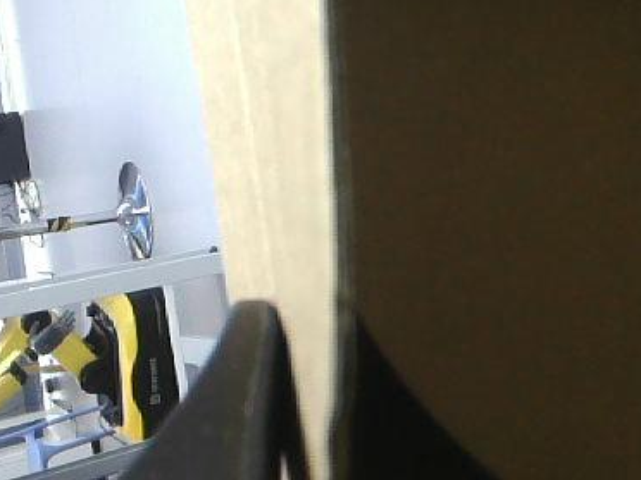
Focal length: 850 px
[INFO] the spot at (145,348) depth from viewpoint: 276 cm
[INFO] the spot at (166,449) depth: 8 cm
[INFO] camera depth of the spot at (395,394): 9 cm
